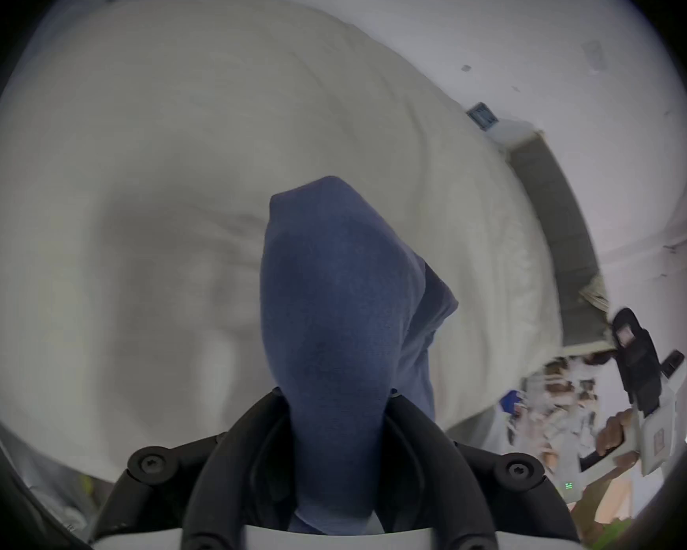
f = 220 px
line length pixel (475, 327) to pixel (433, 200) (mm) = 212
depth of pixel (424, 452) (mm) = 51
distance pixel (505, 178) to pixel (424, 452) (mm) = 1064
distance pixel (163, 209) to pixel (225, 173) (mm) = 60
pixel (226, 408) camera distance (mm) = 126
